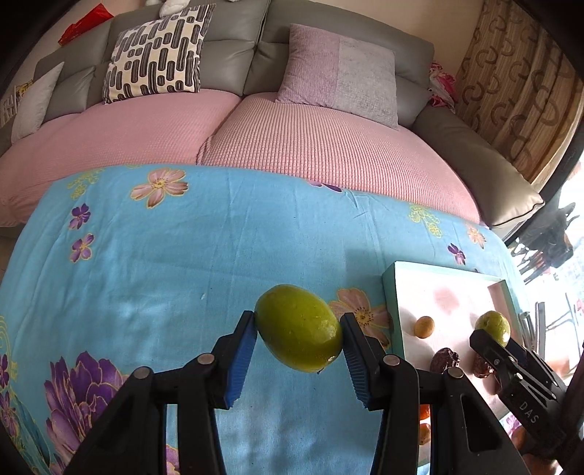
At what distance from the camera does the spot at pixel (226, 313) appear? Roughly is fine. Roughly 20 centimetres.
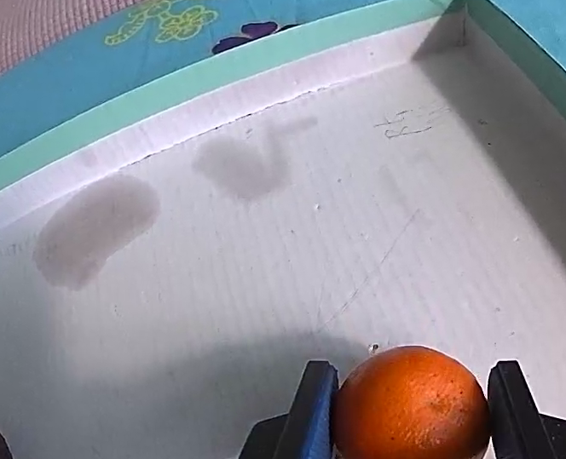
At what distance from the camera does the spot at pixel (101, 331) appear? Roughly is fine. Roughly 17 centimetres.
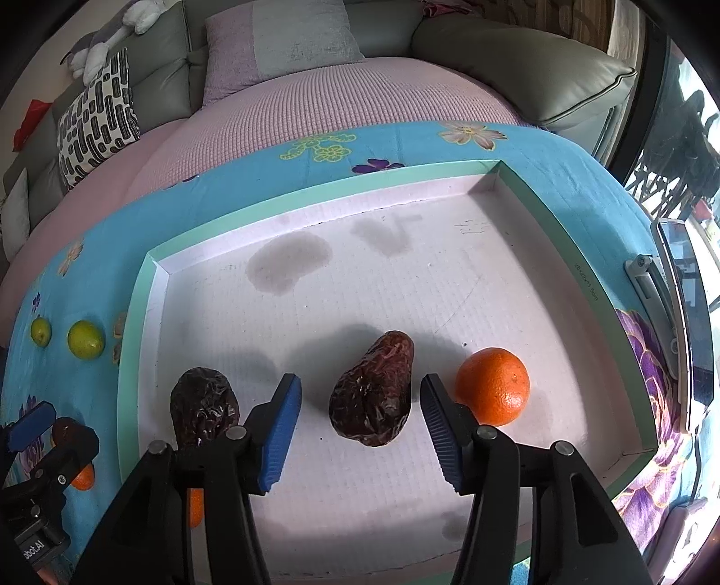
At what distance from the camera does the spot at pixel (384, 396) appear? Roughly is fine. Roughly 10 centimetres.
